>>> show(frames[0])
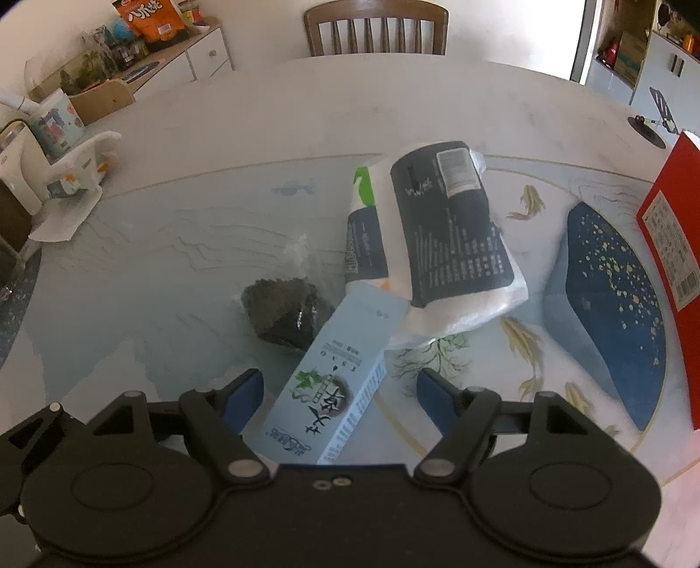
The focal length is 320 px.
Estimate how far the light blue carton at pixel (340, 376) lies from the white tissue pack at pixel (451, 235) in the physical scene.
That's roughly 8.2 cm.
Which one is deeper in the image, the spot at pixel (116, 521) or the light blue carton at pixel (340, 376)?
Looks like the light blue carton at pixel (340, 376).
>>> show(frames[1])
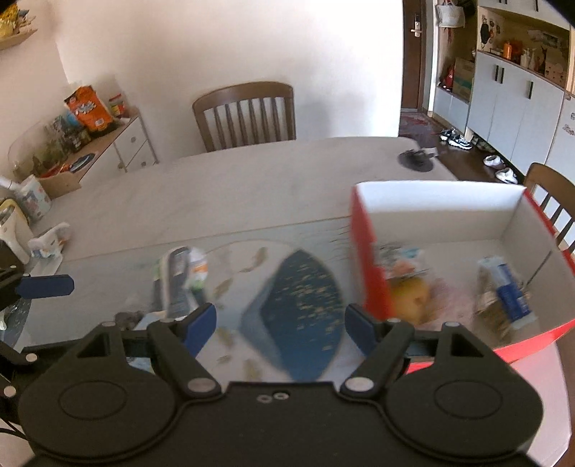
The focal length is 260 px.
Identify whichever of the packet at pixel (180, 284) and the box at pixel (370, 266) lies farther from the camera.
The packet, I'd say.
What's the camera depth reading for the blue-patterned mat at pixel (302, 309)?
31.7 cm or so.
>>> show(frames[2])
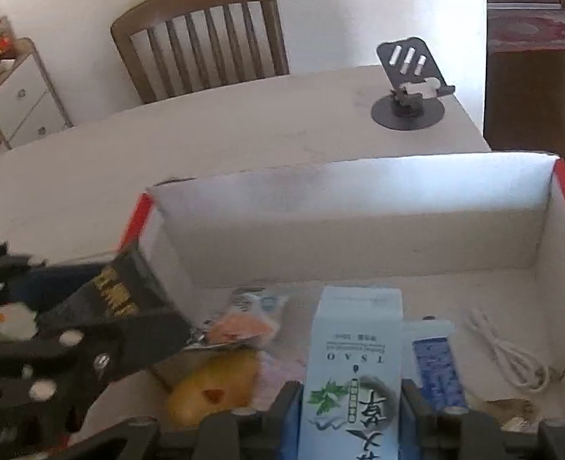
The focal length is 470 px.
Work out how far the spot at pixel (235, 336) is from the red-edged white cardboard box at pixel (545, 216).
About 22.3 cm, straight-line.
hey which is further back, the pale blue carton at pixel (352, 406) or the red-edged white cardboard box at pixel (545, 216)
The red-edged white cardboard box is the more distant one.
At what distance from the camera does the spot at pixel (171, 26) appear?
It's roughly 118.2 cm from the lens.
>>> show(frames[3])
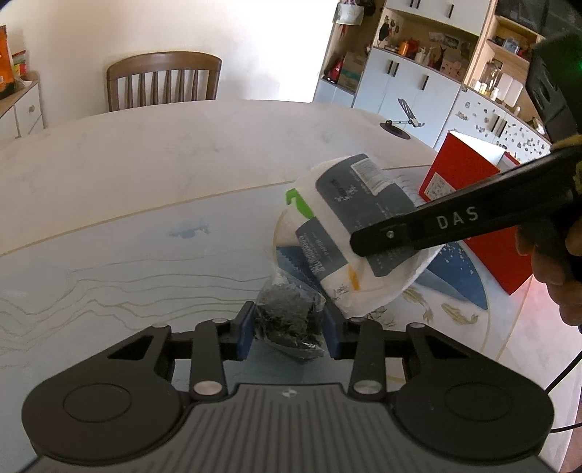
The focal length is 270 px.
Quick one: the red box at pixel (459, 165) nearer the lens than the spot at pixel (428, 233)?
no
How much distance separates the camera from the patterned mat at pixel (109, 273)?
That's 17.4 cm.
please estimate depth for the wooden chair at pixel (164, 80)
Approximately 85.7 cm.
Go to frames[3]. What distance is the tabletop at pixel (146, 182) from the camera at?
It's roughly 25.5 cm from the lens.
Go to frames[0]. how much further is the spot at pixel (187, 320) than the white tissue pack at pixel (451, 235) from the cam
Close to 5.1 cm.
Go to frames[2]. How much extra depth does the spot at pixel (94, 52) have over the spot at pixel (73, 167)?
It's 64.1 cm farther away.
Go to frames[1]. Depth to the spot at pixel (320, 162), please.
Maybe 53.4 cm.
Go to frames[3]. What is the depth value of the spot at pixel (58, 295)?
About 14.6 cm.
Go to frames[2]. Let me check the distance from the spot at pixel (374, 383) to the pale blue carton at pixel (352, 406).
Looks like 0.9 cm.
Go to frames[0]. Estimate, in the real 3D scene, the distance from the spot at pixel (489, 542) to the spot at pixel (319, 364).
approx 11.0 cm
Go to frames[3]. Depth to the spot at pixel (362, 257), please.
I'd estimate 16.4 cm.
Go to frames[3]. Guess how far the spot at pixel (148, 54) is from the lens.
The depth is 72.0 cm.
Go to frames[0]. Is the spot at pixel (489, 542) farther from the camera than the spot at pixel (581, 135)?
no
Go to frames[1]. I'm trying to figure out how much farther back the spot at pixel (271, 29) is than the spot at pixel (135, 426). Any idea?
It's 82.3 cm deeper.
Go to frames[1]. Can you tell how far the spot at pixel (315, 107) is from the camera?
The camera is 114.8 cm from the spot at pixel (315, 107).
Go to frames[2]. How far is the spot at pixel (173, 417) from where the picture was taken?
That's 26.4 cm.
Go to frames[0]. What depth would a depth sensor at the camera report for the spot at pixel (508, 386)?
Roughly 15.7 cm.
